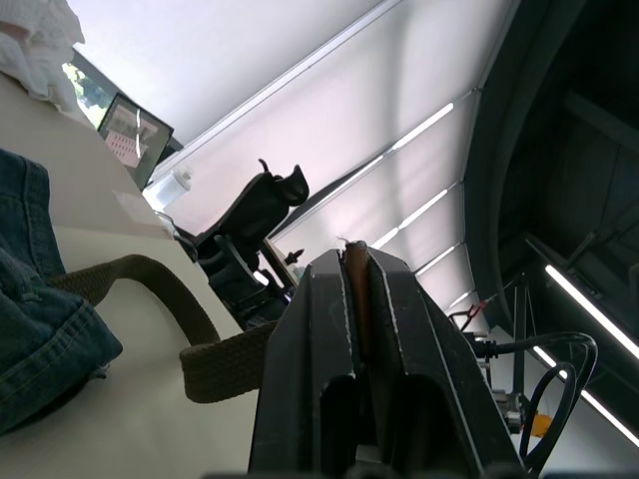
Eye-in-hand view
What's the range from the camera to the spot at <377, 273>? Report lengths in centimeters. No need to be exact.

Roughly 8 cm.

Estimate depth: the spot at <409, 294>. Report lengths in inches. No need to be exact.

About 3 in from the camera.

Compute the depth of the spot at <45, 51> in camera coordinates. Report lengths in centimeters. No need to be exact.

Maybe 50 cm.

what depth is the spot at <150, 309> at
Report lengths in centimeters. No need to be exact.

About 39 cm.

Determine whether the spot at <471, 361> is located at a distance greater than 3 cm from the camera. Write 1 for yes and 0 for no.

1

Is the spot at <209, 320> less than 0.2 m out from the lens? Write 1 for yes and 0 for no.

0

